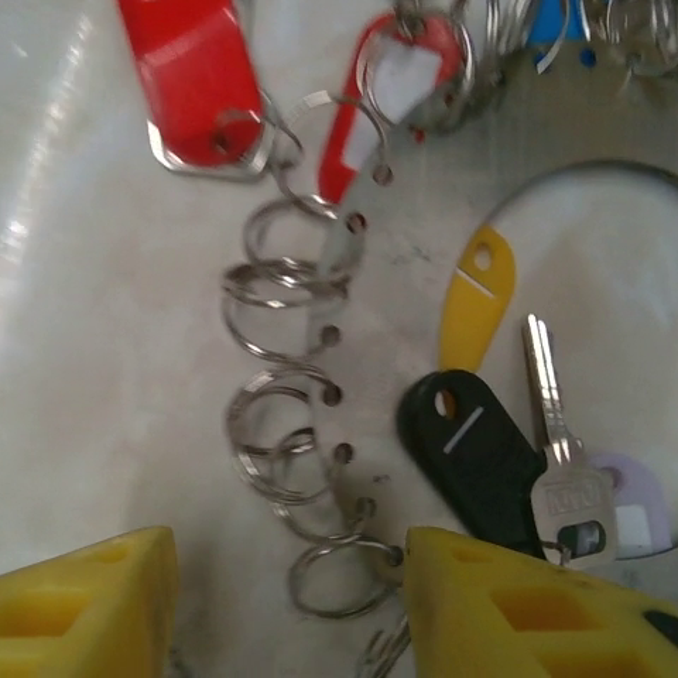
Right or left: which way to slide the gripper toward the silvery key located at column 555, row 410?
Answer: right
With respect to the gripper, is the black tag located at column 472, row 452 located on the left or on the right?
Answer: right
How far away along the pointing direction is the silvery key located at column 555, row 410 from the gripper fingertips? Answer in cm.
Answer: 3.4 cm
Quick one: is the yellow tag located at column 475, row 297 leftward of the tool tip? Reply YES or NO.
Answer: NO
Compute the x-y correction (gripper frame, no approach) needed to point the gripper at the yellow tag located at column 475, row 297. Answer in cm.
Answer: 4.0 cm to the right and 3.0 cm up
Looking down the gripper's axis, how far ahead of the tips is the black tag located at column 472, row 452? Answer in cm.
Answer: 2.2 cm
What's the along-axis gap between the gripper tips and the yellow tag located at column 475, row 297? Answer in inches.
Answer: 1.7 in
